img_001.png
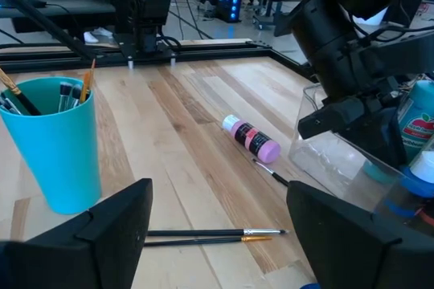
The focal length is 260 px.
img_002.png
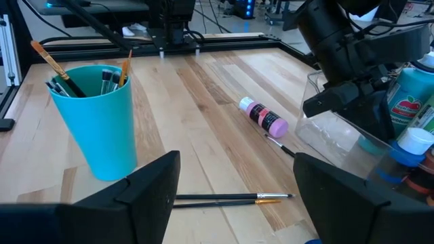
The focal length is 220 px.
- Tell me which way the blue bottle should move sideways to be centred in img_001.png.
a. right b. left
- b.
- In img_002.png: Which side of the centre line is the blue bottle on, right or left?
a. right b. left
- a.
